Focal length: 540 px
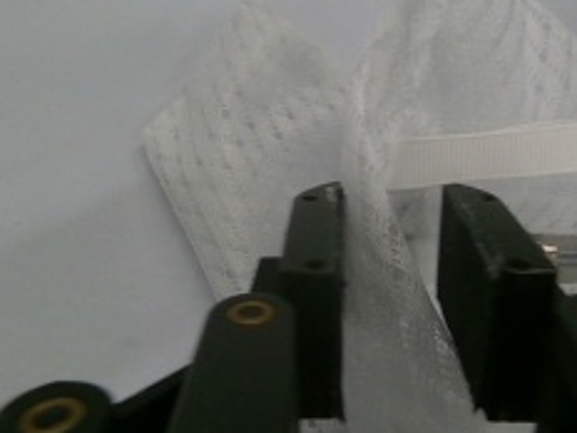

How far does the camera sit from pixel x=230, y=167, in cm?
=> 14.6
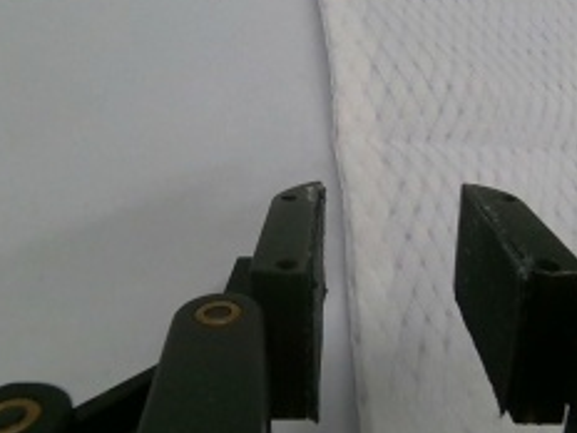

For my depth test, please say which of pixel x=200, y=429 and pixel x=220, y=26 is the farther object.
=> pixel x=220, y=26
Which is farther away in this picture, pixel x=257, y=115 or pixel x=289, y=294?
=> pixel x=257, y=115
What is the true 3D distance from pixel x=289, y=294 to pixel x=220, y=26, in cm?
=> 10.8
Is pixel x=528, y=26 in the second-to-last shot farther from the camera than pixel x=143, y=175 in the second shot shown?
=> Yes.
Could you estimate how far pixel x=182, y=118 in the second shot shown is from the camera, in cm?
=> 14.9
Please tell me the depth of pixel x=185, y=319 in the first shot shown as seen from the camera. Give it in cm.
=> 13.7
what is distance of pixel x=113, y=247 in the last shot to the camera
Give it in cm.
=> 13.6
